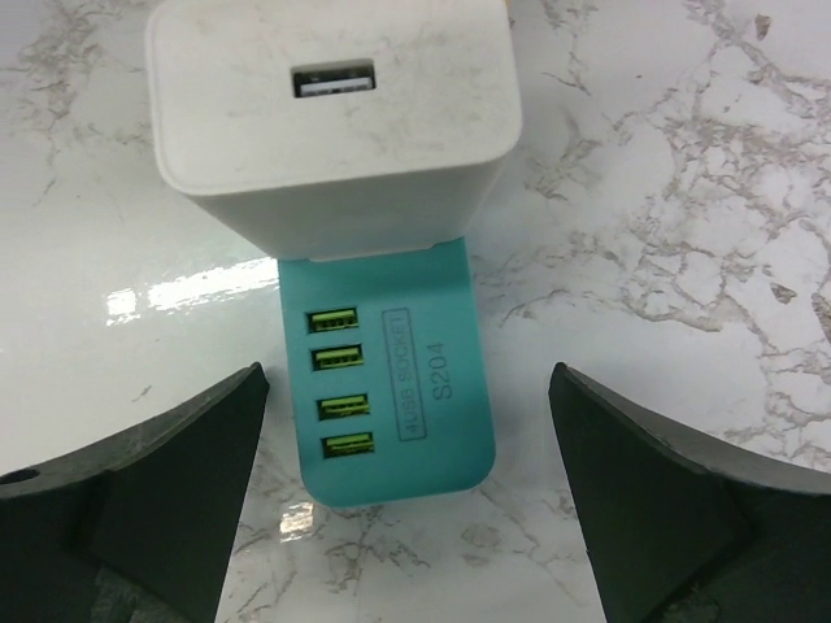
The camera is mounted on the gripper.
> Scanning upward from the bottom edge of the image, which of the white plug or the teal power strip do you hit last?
the white plug
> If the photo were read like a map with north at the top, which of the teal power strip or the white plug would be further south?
the teal power strip
